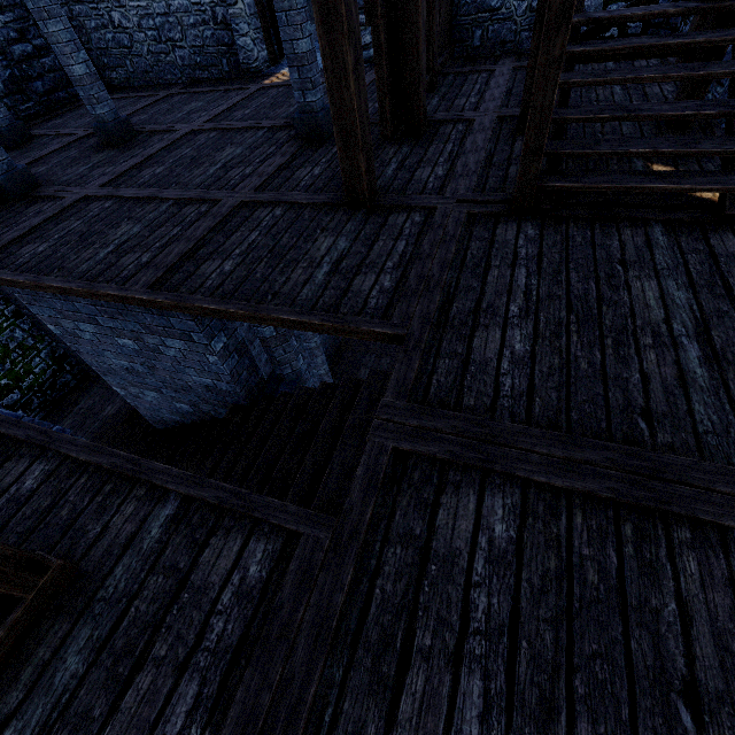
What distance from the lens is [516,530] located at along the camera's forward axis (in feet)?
6.39

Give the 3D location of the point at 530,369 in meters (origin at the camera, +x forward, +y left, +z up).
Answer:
(2.62, -1.16, -0.01)

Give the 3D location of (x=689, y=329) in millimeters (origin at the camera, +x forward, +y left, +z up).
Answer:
(2666, -2337, 279)

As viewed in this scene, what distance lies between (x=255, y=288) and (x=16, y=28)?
1325 centimetres

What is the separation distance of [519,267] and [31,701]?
166 inches

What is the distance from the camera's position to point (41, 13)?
20.4 ft

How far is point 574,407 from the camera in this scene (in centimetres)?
237

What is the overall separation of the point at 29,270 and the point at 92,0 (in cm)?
1148

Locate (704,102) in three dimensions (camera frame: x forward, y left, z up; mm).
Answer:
(3516, -3224, 2532)

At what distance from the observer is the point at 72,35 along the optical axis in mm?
6590

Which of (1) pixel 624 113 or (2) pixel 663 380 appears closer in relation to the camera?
(2) pixel 663 380

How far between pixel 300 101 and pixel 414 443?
6.18 metres

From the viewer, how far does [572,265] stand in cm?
329

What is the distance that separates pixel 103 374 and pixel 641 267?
7.41m

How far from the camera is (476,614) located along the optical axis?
68.2 inches

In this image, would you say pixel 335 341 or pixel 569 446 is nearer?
pixel 569 446

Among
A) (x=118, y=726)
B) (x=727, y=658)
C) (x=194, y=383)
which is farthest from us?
(x=194, y=383)

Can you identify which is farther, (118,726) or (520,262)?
(520,262)

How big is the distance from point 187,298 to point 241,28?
1016 cm

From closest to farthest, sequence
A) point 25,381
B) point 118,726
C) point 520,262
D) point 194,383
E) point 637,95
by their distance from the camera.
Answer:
point 118,726 < point 520,262 < point 194,383 < point 637,95 < point 25,381

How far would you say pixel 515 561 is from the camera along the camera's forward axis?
1.86m

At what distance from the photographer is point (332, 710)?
1582 millimetres

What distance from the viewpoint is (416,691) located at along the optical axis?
5.19 feet
